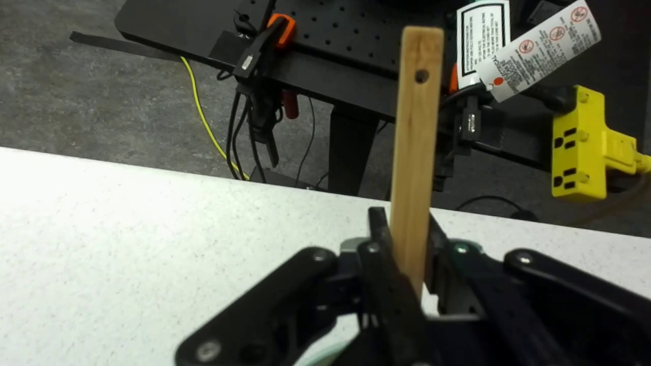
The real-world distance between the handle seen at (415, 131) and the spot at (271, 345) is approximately 3.2 in.
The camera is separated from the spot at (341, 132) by 25.1 in.
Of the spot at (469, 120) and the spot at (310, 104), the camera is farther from the spot at (310, 104).
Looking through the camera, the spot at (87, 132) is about 49.9 in away.
